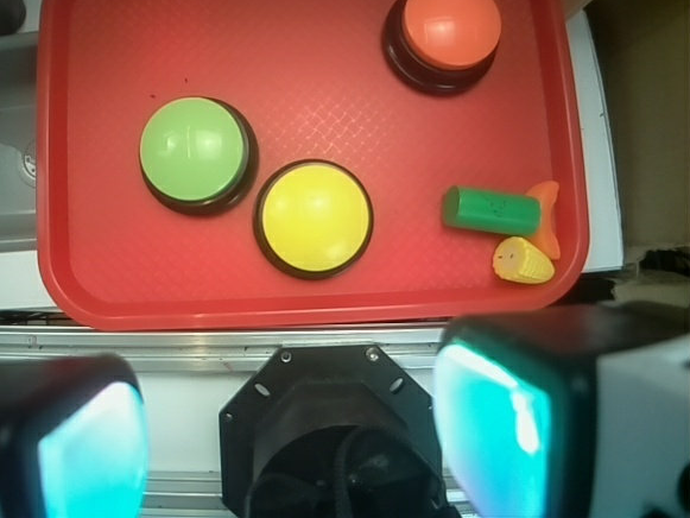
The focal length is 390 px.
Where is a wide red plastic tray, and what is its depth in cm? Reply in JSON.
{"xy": [301, 292], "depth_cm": 29.3}
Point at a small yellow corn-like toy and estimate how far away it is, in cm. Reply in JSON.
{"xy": [523, 263], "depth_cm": 27.3}
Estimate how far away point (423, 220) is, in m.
0.296
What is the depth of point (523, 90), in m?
0.301
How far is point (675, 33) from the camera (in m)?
0.245
